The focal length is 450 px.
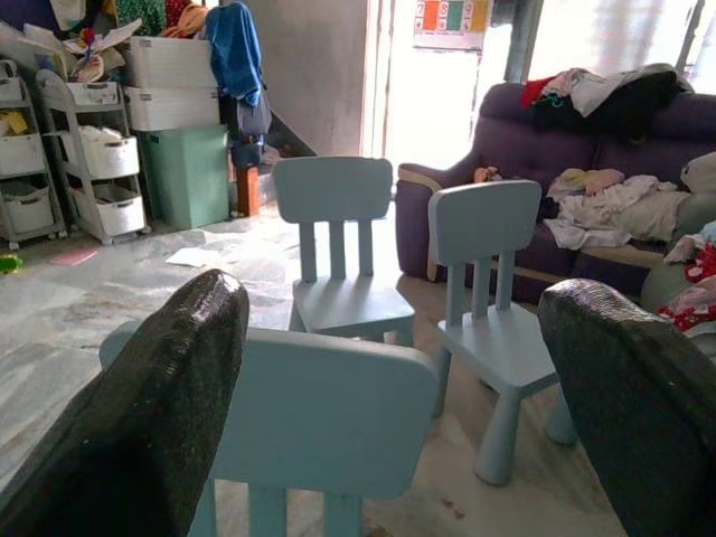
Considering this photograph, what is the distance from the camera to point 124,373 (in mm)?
65

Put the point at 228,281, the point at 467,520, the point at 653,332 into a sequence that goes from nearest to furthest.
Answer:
1. the point at 653,332
2. the point at 228,281
3. the point at 467,520

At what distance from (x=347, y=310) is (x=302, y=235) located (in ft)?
0.87

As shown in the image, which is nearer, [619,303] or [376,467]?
[619,303]

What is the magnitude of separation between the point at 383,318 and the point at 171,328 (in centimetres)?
110.8

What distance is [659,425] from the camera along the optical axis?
0.07m

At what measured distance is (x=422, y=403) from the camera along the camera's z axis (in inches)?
17.89

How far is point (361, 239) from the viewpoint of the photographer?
134.5 cm

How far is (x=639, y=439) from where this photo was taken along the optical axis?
7.0cm

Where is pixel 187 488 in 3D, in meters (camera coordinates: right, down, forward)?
(-0.026, 0.033, 0.070)

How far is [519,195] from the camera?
1.13 meters

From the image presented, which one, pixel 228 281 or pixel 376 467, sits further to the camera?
pixel 376 467

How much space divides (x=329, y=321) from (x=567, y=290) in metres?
1.07

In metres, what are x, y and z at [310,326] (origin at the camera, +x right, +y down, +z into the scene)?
(-0.119, 0.139, 1.130)

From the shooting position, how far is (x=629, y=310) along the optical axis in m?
0.08

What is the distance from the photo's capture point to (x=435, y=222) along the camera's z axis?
1.02 m

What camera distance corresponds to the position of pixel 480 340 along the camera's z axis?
3.588ft

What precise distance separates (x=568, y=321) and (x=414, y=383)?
1.241 feet

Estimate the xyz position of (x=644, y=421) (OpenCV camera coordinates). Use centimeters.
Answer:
(4.3, 2.3, 6.9)

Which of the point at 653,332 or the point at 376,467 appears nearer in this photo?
the point at 653,332

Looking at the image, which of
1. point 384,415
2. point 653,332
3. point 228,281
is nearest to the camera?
point 653,332

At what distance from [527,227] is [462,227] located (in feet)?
0.76

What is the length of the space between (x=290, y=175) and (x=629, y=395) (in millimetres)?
1234
